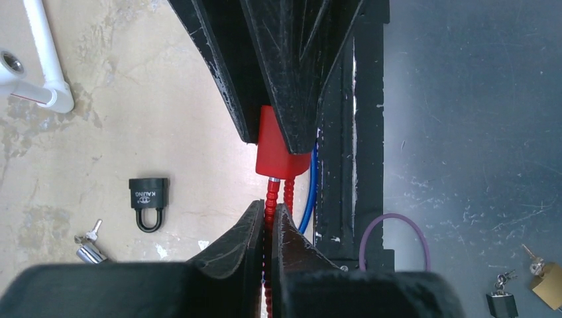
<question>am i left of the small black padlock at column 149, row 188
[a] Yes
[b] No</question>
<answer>[b] No</answer>
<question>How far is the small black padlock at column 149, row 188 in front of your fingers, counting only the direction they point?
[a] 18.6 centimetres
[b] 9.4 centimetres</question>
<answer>[a] 18.6 centimetres</answer>
